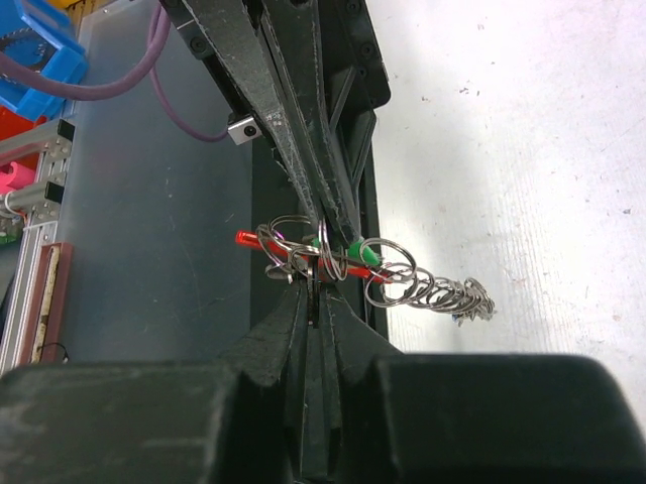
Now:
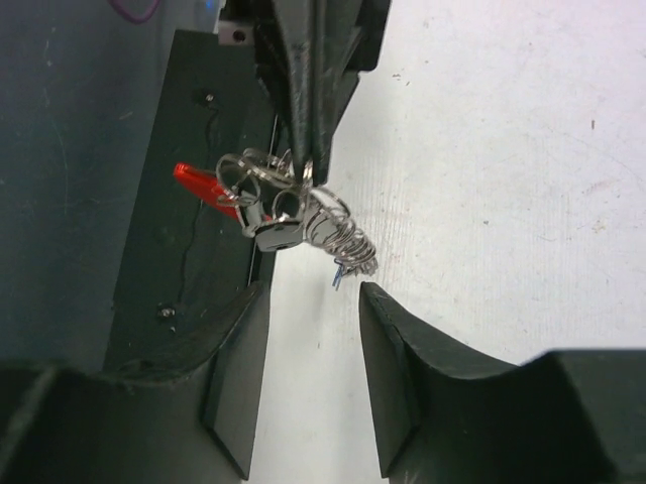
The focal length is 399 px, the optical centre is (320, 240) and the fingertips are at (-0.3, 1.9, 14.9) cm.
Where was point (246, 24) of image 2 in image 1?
[250, 119]
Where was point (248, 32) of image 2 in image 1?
[255, 125]
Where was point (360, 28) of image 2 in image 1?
[351, 68]
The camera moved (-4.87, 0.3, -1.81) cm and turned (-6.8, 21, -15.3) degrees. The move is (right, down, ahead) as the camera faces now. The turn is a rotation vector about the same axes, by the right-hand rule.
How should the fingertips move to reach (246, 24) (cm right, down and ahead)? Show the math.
In image 1: (250, 119)
Lens distortion: small
Corrected for the turn = (250, 119) rotated by (6.8, -21, 15.3) degrees = (125, 6)
Disparity in x = 125 - 246 = -121 px
Pixels from centre = 125 - 320 = -195 px
Depth = (focal length * move right - pixels from centre * move ahead) / disparity = (399 * (-4.87) - (-195) * (-1.81)) / (-121) = (-1943.13 - 352.95) / (-121) = -2296.08 / (-121) = 19.0 cm
Right of the camera ≈ -3.6 cm
Down from the camera ≈ -10.5 cm
From the fingertips = (right, down, depth) - fingertips = (-3.6, -10.5, 19.0) - (-0.3, 1.9, 14.9) = (-3.3, -12.4, 4.1) cm
Between the fingers? no
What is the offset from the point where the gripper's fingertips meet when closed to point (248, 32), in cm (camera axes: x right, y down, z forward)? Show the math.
In image 1: (255, 125)
Lens distortion: small
Corrected for the turn = (255, 125) rotated by (6.8, -21, 15.3) degrees = (130, 16)
Disparity in x = 130 - 248 = -118 px
Pixels from centre = 130 - 320 = -190 px
Depth = (focal length * move right - pixels from centre * move ahead) / disparity = (399 * (-4.87) - (-190) * (-1.81)) / (-118) = (-1943.13 - 343.9) / (-118) = -2287.03 / (-118) = 19.4 cm
Right of the camera = (x - centre x) * depth / focal length = (248 - 320) * 19.4 / 399 = -3.5 cm
Down from the camera = (y - centre y) * depth / focal length = (32 - 240) * 19.4 / 399 = -10.1 cm
From the fingertips = (right, down, depth) - fingertips = (-3.5, -10.1, 19.4) - (-0.3, 1.9, 14.9) = (-3.2, -12.0, 4.5) cm
Between the fingers? no
